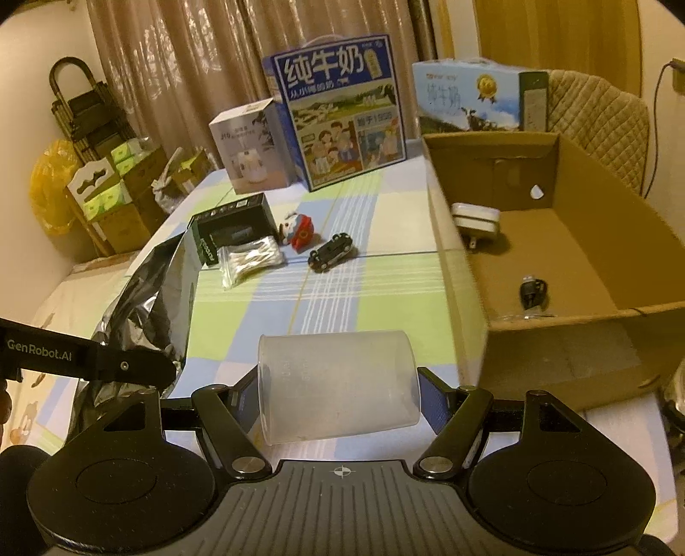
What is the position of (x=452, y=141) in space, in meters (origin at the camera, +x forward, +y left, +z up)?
(0.377, -0.148, 0.207)

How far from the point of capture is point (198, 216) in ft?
1.505

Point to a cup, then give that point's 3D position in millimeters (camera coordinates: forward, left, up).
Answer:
[338, 385], at (124, 1, -35)

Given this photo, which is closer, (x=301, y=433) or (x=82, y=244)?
(x=301, y=433)

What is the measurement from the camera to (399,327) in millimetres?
330

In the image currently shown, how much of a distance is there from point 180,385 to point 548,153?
0.572m

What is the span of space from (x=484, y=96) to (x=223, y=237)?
1.731ft

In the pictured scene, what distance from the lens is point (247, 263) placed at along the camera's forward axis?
17.47 inches

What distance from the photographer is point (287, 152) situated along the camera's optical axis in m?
0.607

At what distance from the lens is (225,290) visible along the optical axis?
43.8cm

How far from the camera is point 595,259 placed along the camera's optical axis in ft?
1.020

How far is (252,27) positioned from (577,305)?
5.495ft

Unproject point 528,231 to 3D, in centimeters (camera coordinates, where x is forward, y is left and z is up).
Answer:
(39.3, -26.5, 9.2)

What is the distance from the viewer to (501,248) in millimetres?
380

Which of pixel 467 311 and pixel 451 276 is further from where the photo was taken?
pixel 451 276

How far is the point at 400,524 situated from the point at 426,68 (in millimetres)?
738

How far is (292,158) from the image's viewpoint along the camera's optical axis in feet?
1.989

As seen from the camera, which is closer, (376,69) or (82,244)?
(376,69)
